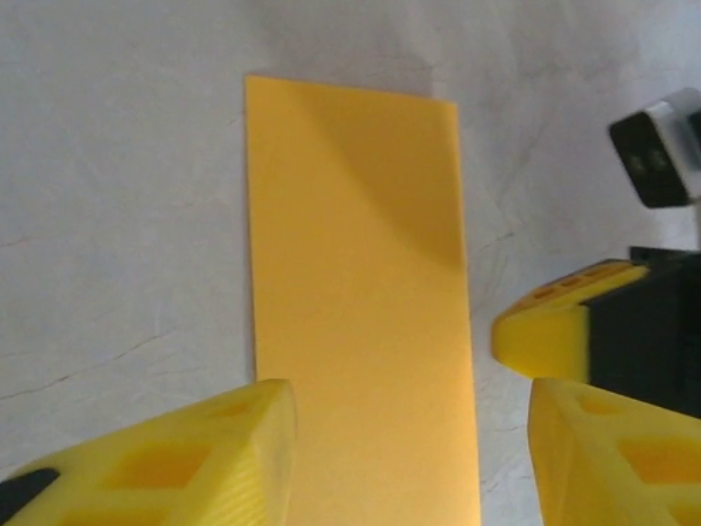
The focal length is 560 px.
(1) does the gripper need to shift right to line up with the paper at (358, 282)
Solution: No.
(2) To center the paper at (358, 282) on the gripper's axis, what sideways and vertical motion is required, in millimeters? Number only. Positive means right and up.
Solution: -18, -42
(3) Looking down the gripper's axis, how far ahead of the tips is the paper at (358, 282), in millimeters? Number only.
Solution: 99
